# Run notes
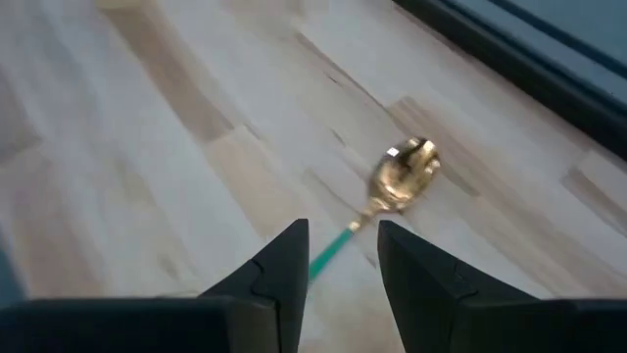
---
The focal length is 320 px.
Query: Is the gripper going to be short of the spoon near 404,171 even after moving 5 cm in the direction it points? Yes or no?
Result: yes
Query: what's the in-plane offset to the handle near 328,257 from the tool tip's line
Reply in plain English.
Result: 0.2 cm left and 5.4 cm down to line up with the handle near 328,257.
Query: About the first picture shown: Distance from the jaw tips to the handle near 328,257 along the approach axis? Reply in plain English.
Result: Estimated 6.3 cm.
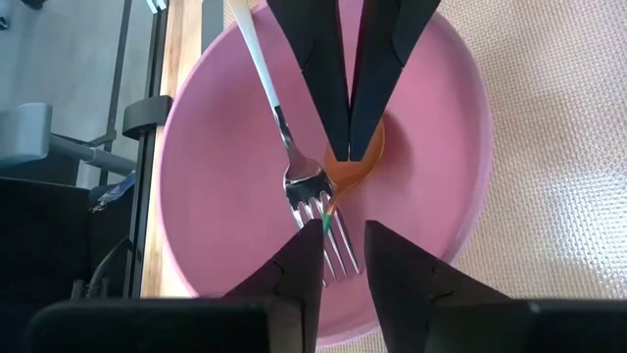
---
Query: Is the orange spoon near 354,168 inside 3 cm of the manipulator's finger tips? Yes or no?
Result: no
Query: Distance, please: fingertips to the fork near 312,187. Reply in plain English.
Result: Something like 4.9 cm.
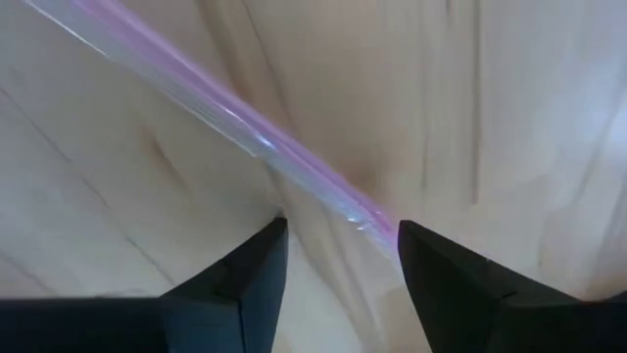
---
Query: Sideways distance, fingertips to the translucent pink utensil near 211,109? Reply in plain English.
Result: Roughly 3.5 cm left.
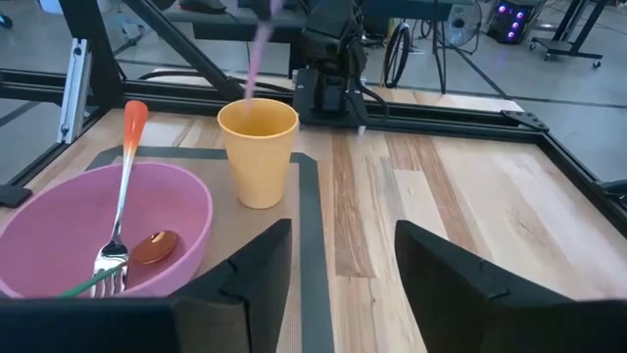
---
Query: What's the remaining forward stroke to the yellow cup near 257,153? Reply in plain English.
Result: 19.6 cm forward.
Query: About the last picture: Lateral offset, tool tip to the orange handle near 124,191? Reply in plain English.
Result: 18.3 cm left or so.
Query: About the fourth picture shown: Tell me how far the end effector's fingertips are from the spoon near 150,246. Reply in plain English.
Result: The fingertips are 25.3 cm from the spoon near 150,246.
